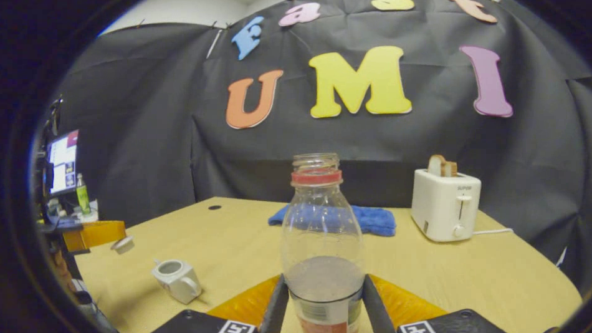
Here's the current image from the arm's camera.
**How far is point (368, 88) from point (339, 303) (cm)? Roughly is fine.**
about 71 cm

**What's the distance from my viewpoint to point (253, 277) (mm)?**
about 309 mm

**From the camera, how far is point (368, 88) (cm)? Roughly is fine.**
about 63 cm

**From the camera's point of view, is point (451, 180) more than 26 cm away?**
yes

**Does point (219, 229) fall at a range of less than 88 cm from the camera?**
yes

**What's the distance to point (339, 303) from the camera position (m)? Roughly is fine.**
about 0.10 m

